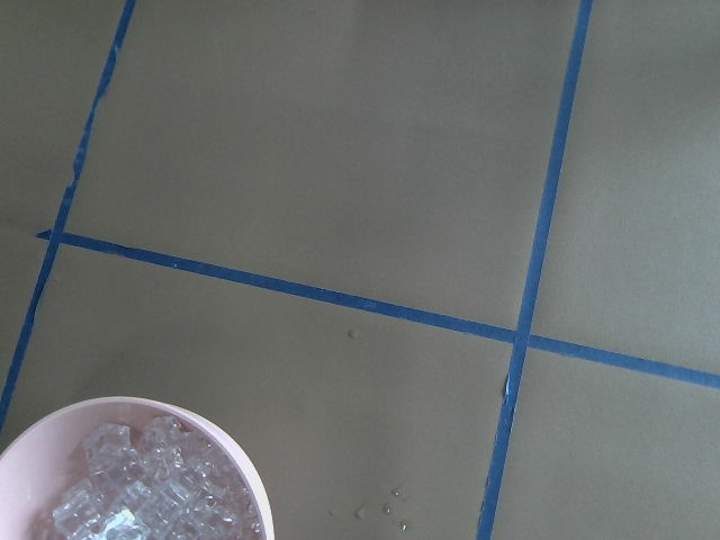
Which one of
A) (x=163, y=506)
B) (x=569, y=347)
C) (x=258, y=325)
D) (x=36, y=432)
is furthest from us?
(x=258, y=325)

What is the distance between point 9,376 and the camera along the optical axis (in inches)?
17.38

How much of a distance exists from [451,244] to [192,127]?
24.8 centimetres

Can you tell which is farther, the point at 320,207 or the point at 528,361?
the point at 320,207

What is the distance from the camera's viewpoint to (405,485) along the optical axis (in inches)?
15.67

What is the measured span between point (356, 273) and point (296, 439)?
0.458 feet

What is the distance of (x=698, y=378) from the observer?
1.278 ft

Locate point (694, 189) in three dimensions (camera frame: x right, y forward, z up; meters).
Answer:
(0.263, 0.409, 0.062)

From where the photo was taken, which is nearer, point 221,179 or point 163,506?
point 163,506

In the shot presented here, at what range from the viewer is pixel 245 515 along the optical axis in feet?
1.218

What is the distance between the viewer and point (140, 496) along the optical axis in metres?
0.369

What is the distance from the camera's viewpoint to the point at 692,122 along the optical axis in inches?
16.43

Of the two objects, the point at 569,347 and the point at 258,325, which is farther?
the point at 258,325

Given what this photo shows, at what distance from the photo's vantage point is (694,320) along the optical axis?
0.395 m

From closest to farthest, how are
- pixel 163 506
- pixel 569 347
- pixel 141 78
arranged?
pixel 163 506, pixel 569 347, pixel 141 78

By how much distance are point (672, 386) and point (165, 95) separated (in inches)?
18.99

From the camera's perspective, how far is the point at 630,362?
1.297 ft

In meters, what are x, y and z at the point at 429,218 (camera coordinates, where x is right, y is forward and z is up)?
(0.056, 0.427, 0.041)

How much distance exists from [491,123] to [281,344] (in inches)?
9.92

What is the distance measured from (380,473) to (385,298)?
13.5 centimetres

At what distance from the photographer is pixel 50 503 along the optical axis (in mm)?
382

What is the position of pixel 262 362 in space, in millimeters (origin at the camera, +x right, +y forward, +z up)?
(-80, 422, -77)

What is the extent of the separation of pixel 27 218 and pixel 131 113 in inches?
5.17
